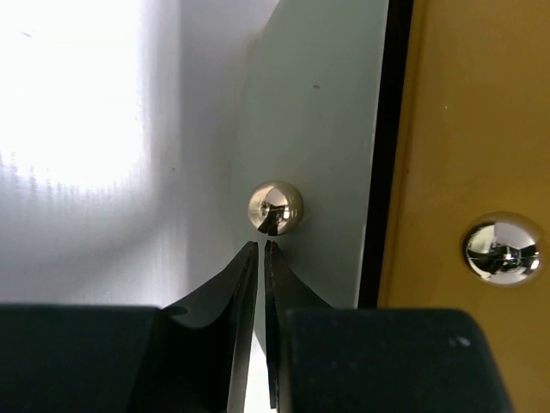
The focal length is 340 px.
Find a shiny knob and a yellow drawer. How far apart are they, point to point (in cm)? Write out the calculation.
Shiny knob: at (275, 208), depth ≈ 13.1 cm
Yellow drawer: at (464, 129), depth ≈ 10.1 cm
Difference in the image plane ≈ 6.2 cm
Depth difference = 13.1 − 10.1 = 3.0 cm
Total distance = √(difference in the image plane² + depth difference²) = √(6.2² + 3.0²) = 6.9 cm
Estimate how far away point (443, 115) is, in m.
0.104
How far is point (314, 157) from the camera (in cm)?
13.3
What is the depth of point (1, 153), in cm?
11.6
